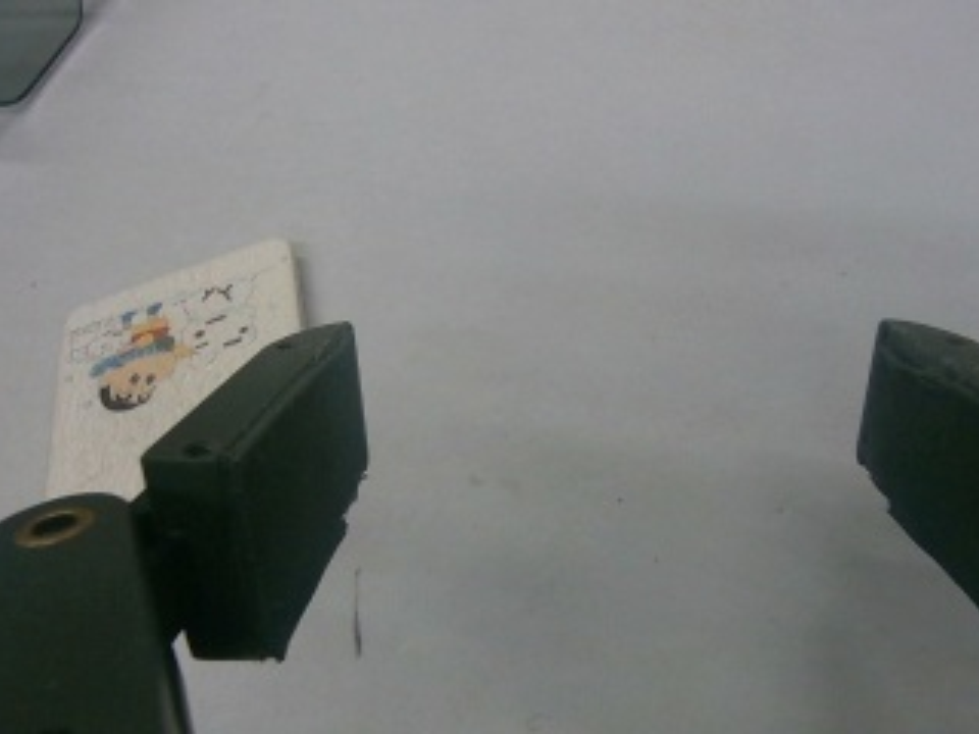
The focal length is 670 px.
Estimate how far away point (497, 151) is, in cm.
17.2
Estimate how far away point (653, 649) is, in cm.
11.1
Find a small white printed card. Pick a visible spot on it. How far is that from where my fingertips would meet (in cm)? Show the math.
Where the fingertips would meet: at (617, 405), depth ≈ 11.2 cm
Small white printed card: at (157, 344), depth ≈ 14.9 cm
Ahead = object depth - fingertip depth = 14.9 - 11.2 = 3.7 cm
Right of the fingertips ≈ -10.1 cm
Down from the fingertips ≈ -1.2 cm
Straight-line distance = √(ahead² + right² + down²) = √(3.7² + (-10.1)² + (-1.2)²) = 10.8 cm
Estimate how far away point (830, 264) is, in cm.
14.1
